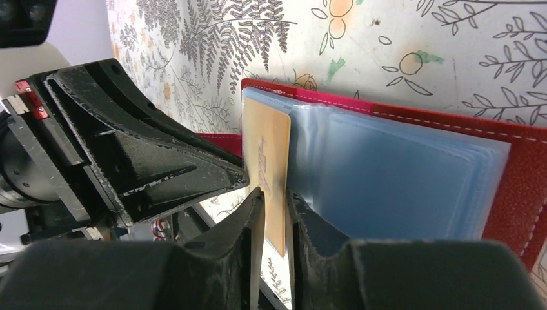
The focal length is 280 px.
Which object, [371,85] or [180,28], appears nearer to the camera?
[371,85]

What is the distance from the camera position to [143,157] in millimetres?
174

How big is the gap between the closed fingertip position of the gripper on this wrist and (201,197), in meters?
0.06

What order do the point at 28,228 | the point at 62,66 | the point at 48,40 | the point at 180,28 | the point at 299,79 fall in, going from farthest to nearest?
the point at 48,40, the point at 28,228, the point at 180,28, the point at 62,66, the point at 299,79

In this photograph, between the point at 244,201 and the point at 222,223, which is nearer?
the point at 222,223

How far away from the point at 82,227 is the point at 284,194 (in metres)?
0.12

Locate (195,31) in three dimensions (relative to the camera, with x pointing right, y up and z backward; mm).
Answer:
(-67, 106, -232)

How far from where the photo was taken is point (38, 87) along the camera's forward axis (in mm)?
141

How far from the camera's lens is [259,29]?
0.546 ft

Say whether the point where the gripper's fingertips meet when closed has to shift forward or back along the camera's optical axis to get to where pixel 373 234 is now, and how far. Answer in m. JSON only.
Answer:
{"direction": "back", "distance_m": 0.031}

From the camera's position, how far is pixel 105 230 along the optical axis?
0.17m

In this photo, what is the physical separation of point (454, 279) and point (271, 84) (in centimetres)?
14.6

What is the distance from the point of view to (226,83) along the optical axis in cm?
20.8

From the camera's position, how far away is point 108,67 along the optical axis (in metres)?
0.18

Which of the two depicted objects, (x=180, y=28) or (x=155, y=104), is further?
(x=155, y=104)

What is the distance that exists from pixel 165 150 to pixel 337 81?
0.11 m

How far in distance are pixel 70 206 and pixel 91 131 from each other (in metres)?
0.05

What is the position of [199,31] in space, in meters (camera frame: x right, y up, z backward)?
(-0.063, 0.104, -0.227)

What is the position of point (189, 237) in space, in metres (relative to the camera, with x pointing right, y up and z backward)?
(-0.107, -0.099, -0.344)

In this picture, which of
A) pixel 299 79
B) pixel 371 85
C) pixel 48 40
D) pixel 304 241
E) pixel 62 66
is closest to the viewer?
pixel 304 241

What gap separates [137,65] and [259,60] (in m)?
0.30

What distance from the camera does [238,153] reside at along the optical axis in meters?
0.20

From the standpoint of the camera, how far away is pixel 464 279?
0.099 feet

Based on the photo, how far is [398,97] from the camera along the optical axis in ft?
0.36

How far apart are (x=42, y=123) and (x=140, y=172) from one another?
0.184 feet

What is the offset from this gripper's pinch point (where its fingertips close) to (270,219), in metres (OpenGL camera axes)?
(-0.003, -0.019, -0.021)

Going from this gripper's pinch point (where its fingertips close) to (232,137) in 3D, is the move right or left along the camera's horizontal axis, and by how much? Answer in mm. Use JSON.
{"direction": "left", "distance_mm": 31}
